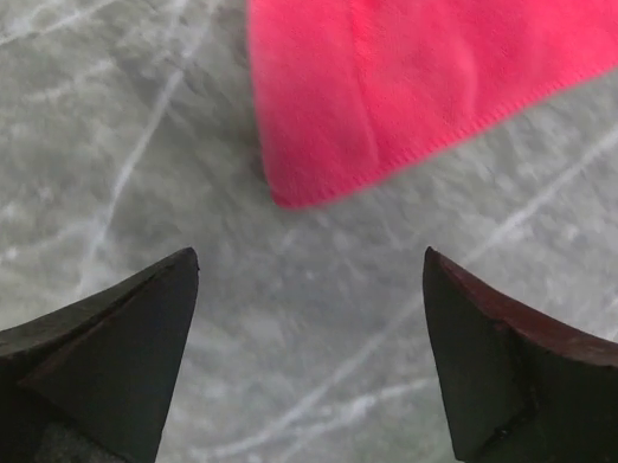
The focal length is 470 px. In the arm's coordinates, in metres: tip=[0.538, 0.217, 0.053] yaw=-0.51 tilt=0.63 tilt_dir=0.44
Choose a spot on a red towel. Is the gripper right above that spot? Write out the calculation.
Red towel: pixel (403, 36)
Where the gripper would land: (279, 223)
Gap right in the image ~ 0.046 m
Gap up in the image ~ 0.066 m
Image right, in the arm's axes = (cos(yaw), sin(yaw)) = (cos(-0.51), sin(-0.51)) = (0.873, -0.488)
Image up, in the arm's axes = (-sin(yaw), cos(yaw)) = (0.488, 0.873)
Move = gap right * image right + gap up * image up = 0.046 * (0.873, -0.488) + 0.066 * (0.488, 0.873) = (0.072, 0.035) m
Target = tip + move = (0.538, 0.217) + (0.072, 0.035) = (0.610, 0.252) m
Distance to move = sqrt(0.072**2 + 0.035**2) = 0.080 m
Lined up (within 0.02 m)? 0.080 >= 0.02, so no
